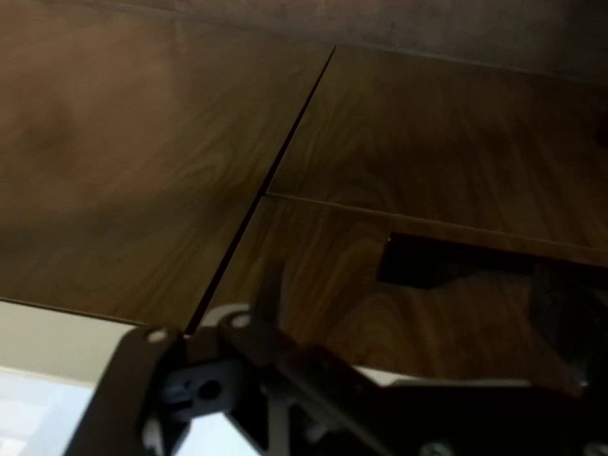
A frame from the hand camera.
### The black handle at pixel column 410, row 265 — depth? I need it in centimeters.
29.5 cm.

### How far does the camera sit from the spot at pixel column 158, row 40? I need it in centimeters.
80.3 cm.

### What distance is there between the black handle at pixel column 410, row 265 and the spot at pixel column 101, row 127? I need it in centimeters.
34.9 cm.

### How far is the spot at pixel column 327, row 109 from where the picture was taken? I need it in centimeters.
57.6 cm.

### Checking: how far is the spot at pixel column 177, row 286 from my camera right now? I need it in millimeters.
279 mm.

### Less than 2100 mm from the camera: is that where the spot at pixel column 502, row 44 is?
Yes.

